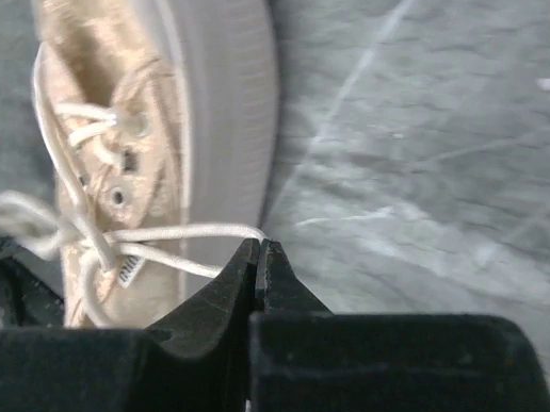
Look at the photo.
Q1. Depth-wise, which is further back, point (178, 360) or point (408, 56)?
A1. point (408, 56)

Q2. Depth reading at point (356, 119)? No need to be exact.
A2. around 167mm

Q3. Work out how far point (41, 78) is from the camera's viewpoint. No need to be exact.
A3. around 193mm

Q4. Estimate the camera's range to point (12, 187). No need to be exact.
A4. around 372mm

